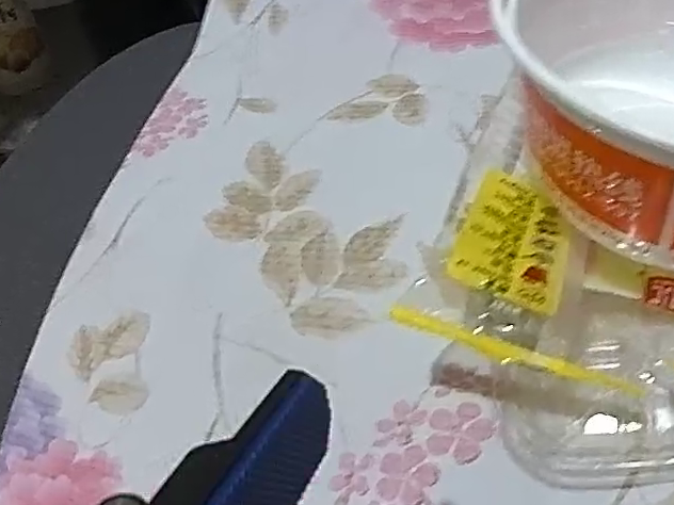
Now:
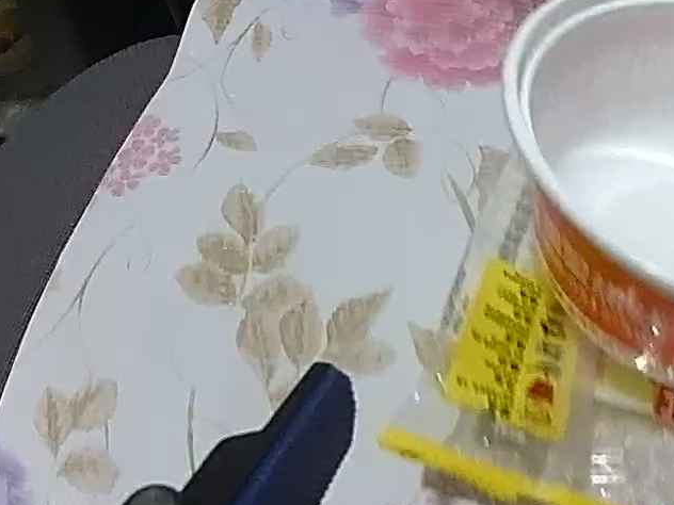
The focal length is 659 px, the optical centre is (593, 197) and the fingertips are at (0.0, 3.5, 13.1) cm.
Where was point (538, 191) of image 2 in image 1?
[528, 88]
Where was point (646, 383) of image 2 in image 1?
[635, 273]
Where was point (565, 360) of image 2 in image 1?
[558, 252]
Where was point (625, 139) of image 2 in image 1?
[608, 72]
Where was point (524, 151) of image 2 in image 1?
[512, 51]
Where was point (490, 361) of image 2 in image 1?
[488, 249]
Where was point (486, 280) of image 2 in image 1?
[486, 186]
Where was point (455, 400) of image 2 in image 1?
[457, 279]
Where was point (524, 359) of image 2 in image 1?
[520, 250]
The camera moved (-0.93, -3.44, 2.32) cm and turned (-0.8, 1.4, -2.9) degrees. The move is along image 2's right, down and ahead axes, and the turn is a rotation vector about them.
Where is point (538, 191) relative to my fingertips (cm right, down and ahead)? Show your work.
In image 1: (528, 88)
Lens distortion: small
Corrected for the turn = (528, 88) rotated by (0.8, -1.4, 2.9) degrees = (517, 75)
Shift in y = 75 - 191 = -116 px
Pixels from centre = 75 - 197 = -122 px
Depth = (focal length × move down - pixels from centre × move ahead) / shift = (659 × (-3.44) - (-122) × 2.32) / (-116) = (-2266.96 - (-283.04)) / (-116) = -1983.92 / (-116) = 17.1 cm
Right of the camera = (x - centre x) × depth / focal length = (538 - 593) × 17.1 / 659 = -1.4 cm
Down from the camera = (y - centre y) × depth / focal length = (191 - 197) × 17.1 / 659 = -0.2 cm
From the fingertips = (right, down, depth) - fingertips = (-1.4, -0.2, 17.1) - (0.0, 3.5, 13.1) = (-1.4, -3.7, 4.0) cm
Between the fingers? no
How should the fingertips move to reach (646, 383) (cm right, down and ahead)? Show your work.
In image 1: (635, 273)
Lens distortion: small
Corrected for the turn = (635, 273) rotated by (0.8, -1.4, 2.9) degrees = (615, 265)
Shift in y = 265 - 383 = -118 px
Pixels from centre = 265 - 197 = 68 px
Depth = (focal length × move down - pixels from centre × move ahead) / shift = (659 × (-3.44) - 68 × 2.32) / (-118) = (-2266.96 - 157.76) / (-118) = -2424.72 / (-118) = 20.5 cm
Right of the camera ≈ 1.7 cm
Down from the camera ≈ 6.0 cm
From the fingertips = (right, down, depth) - fingertips = (1.7, 6.0, 20.5) - (0.0, 3.5, 13.1) = (1.7, 2.5, 7.4) cm
Between the fingers? no
